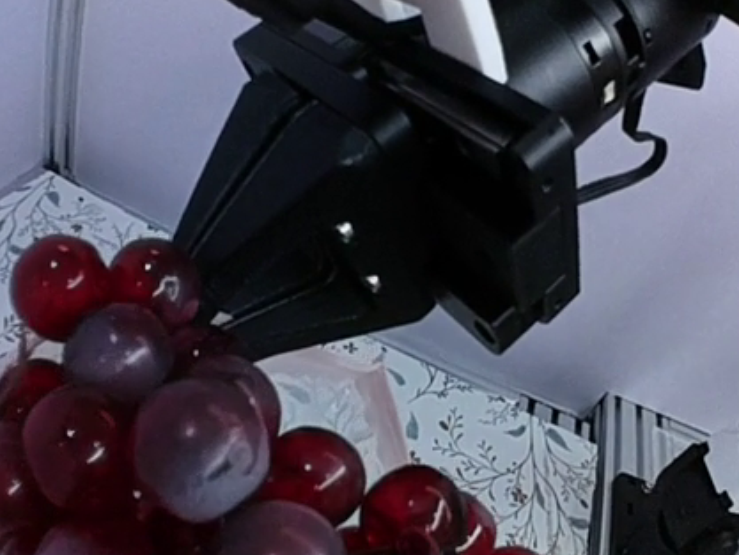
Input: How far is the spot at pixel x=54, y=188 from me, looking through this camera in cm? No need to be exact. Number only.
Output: 64
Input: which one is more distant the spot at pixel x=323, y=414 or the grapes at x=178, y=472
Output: spot at pixel x=323, y=414
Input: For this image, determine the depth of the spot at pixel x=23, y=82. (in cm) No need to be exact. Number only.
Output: 59
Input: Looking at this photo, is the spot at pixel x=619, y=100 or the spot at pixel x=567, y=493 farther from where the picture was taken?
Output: spot at pixel x=567, y=493
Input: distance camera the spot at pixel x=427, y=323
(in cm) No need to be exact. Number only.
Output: 65
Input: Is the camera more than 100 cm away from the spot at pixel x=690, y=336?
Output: no
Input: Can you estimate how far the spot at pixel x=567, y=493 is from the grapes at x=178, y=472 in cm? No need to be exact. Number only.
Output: 52
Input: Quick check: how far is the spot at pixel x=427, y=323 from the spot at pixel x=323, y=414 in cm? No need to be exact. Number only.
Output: 18
